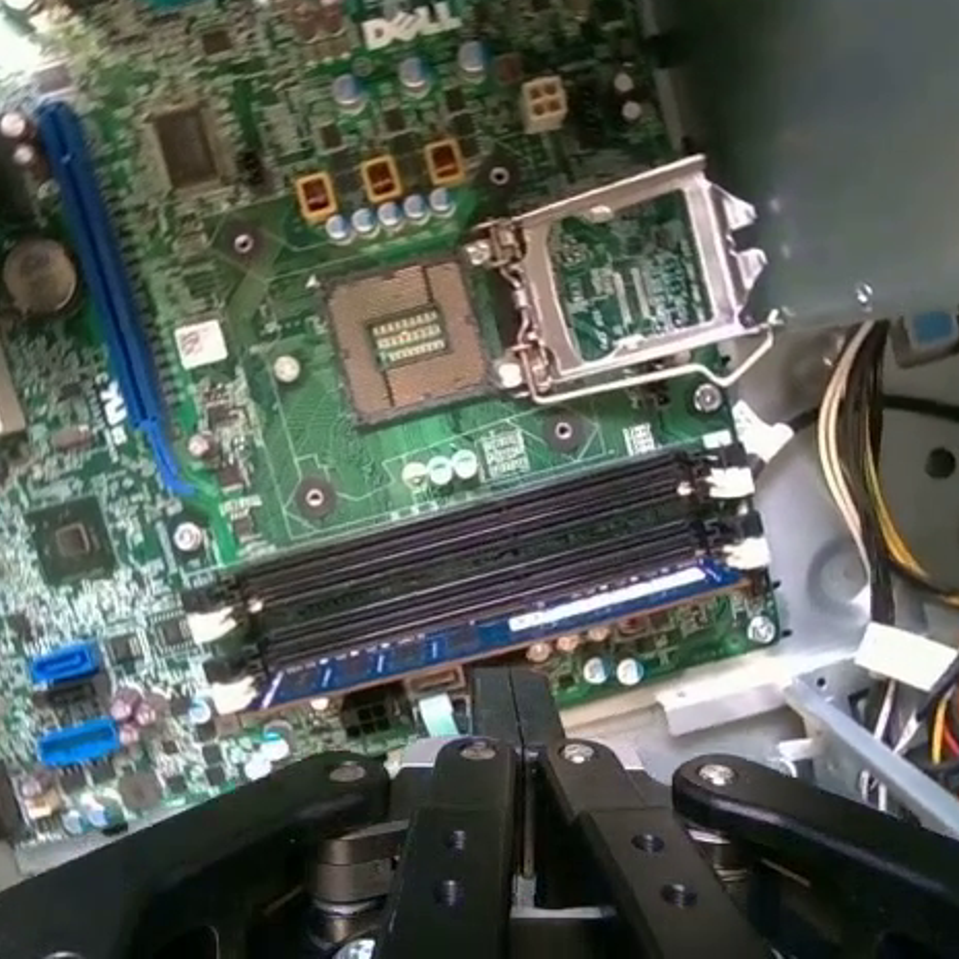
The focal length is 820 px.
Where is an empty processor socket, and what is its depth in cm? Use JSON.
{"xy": [409, 339], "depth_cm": 23.5}
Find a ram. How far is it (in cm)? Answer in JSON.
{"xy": [491, 625], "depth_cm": 22.8}
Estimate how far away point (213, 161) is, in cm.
22.8
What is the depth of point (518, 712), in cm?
14.4
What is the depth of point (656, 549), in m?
0.238
